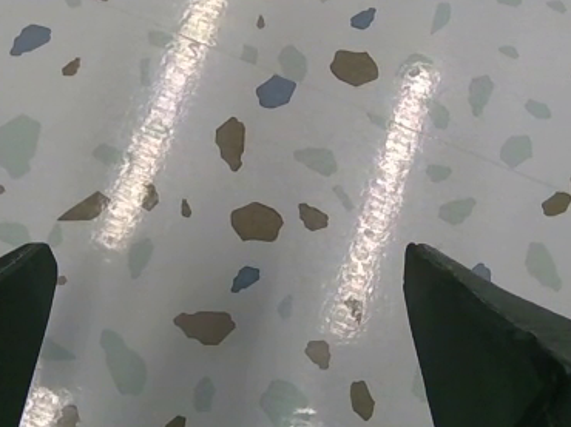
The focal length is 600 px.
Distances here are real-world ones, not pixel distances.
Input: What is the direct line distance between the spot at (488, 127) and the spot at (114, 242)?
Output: 15.1 centimeters
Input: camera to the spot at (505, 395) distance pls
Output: 9.5 centimeters
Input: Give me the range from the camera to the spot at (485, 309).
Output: 10.4 centimeters
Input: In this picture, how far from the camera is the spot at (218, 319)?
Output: 21.6 centimeters
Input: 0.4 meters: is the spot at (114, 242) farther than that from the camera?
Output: No
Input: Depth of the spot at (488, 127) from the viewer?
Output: 24.0 centimeters
